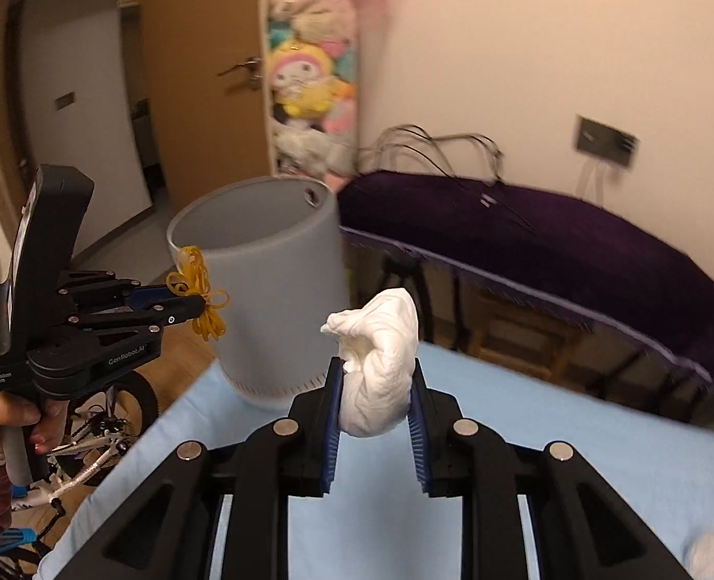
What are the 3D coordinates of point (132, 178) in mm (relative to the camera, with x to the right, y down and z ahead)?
(-1916, -929, 2075)

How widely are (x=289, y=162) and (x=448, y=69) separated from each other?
49.0cm

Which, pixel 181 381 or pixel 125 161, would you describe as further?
pixel 125 161

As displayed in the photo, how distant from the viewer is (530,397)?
445mm

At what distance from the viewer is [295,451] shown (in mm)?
72

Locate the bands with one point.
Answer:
(201, 288)

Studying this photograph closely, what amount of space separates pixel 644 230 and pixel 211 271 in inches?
34.30

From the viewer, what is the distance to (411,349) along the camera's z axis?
11.2cm

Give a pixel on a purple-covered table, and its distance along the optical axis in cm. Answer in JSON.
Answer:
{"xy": [555, 246], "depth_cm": 53.5}

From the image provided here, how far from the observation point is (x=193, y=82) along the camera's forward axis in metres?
0.930

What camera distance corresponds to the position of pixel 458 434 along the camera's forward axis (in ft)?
0.233

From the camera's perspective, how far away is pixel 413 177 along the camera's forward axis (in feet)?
2.706

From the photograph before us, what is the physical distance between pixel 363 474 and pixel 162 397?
3.293 feet

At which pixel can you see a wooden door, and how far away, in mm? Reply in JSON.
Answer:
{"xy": [199, 86], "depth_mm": 927}

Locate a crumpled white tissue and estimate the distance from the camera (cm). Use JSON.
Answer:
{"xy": [380, 365], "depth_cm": 10.6}

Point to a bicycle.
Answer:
(96,432)

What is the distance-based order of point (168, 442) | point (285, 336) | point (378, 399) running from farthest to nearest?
point (168, 442) → point (285, 336) → point (378, 399)

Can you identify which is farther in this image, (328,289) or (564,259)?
(564,259)

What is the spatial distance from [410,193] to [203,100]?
0.909 meters

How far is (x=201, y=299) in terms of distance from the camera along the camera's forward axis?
0.722 ft

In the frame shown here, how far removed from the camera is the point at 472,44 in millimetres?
577

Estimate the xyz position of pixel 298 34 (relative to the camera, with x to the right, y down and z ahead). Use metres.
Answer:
(-0.145, -0.584, 0.545)
